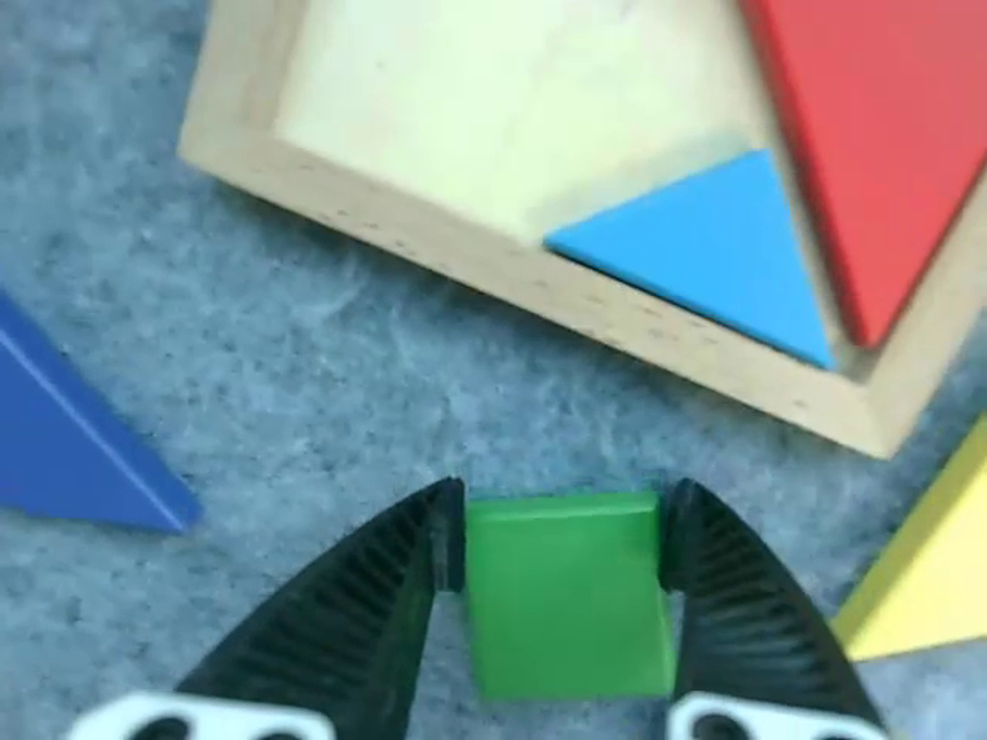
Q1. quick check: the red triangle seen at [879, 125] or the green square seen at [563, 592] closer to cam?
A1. red triangle

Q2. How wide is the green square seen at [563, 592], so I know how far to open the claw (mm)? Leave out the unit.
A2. 33

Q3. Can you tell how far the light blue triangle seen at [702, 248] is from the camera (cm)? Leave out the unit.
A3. 10.1

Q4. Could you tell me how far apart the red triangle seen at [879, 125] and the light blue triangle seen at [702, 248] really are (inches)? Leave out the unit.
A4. 1.1

